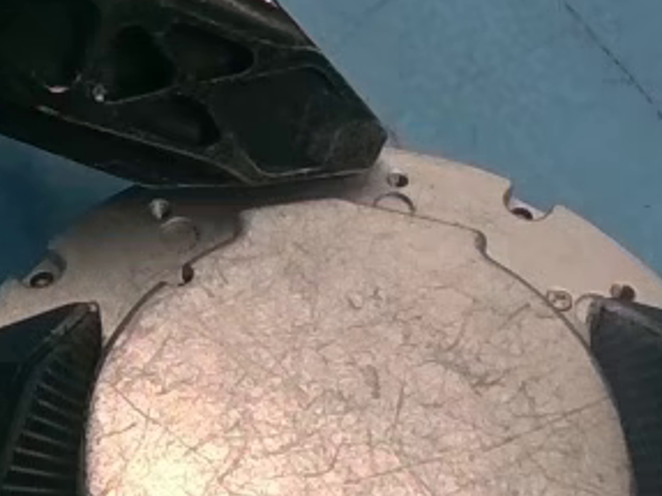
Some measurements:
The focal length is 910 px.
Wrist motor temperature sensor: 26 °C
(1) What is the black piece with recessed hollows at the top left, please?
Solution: It appears to be a finger or jaw of the gripper.
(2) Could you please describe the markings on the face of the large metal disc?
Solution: It is covered in many fine, criss-crossing scratches.
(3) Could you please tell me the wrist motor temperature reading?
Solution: The wrist motor temperature reading is 26 °C.
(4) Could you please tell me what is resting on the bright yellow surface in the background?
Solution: The background surface is actually blue rather than yellow, and a round metal object is in front of it.
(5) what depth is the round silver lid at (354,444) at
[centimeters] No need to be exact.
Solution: 9
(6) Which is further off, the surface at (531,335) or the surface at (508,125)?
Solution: surface at (508,125)
